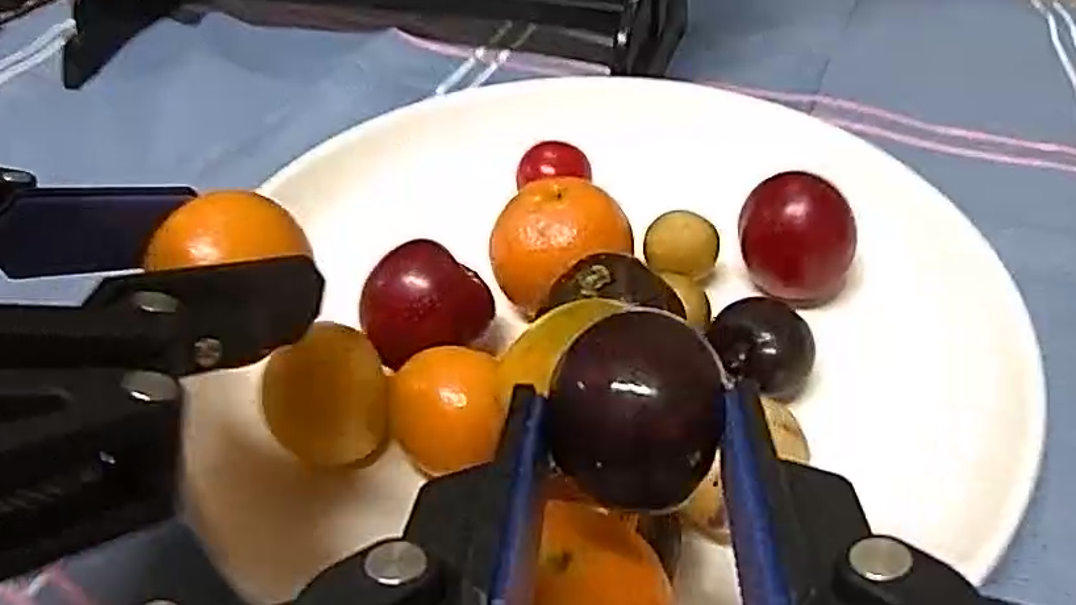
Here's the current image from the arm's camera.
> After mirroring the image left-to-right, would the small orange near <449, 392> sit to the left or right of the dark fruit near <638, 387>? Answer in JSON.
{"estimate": "right"}
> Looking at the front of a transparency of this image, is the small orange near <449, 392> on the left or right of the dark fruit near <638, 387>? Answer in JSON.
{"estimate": "left"}
